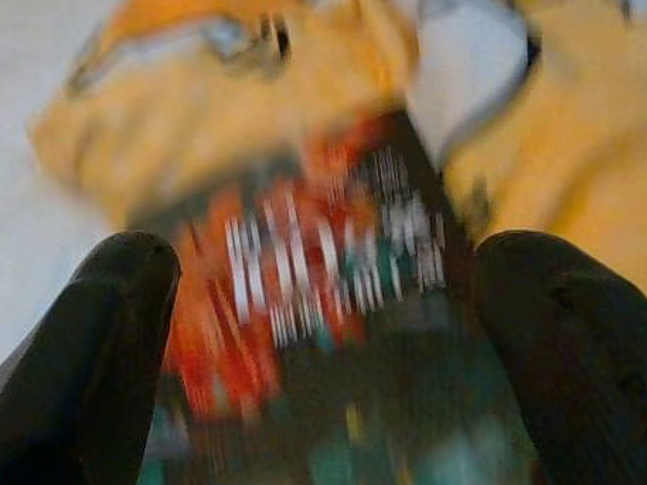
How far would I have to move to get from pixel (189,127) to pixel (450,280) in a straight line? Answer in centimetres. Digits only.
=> 14.7
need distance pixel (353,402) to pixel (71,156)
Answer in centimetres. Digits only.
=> 19.1
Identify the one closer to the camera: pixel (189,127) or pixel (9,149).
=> pixel (189,127)
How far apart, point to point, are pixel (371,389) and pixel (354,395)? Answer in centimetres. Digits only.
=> 0.5
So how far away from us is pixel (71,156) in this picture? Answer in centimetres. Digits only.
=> 27.4
